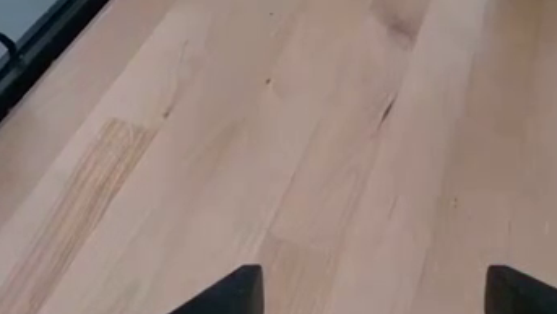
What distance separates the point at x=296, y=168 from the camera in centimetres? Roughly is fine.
34 cm
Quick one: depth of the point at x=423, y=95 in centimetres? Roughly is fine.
39 cm
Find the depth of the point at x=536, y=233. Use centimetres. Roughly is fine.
32 cm
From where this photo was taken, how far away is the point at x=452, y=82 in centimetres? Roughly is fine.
40 cm
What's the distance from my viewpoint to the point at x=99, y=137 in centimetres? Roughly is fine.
35 cm
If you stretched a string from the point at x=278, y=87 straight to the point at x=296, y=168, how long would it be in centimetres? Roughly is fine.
7 cm
